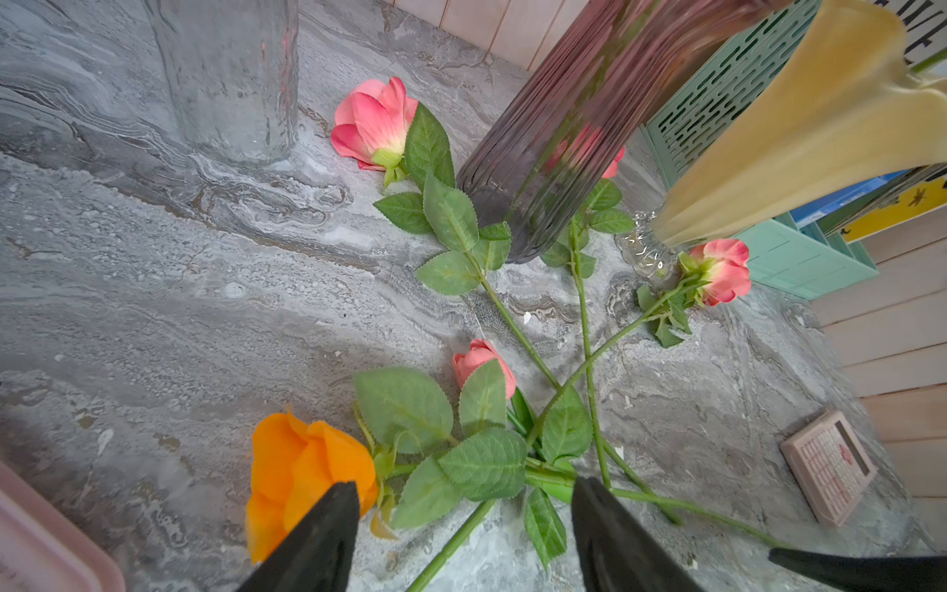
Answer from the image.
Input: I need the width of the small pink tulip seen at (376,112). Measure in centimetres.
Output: 5 cm.
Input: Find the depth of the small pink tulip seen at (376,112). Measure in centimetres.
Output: 25 cm.
